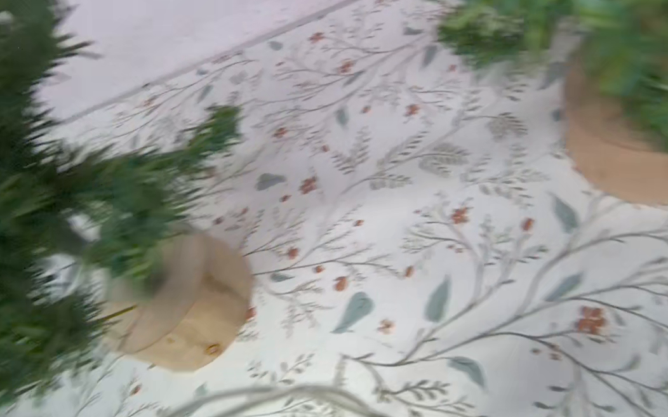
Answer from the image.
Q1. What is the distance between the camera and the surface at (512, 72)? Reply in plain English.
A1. It's 333 millimeters away.

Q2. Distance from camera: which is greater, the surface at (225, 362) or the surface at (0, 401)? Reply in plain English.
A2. The surface at (225, 362) sits farther back.

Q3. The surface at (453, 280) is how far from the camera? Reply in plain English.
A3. It's roughly 270 millimeters from the lens.

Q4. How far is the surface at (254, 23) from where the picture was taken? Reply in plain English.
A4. It's 591 millimeters away.

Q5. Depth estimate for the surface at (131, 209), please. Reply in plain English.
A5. 207 millimeters, roughly.

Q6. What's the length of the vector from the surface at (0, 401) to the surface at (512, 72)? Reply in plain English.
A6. Around 353 millimeters.

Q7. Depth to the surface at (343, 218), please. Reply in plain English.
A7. 343 millimeters.

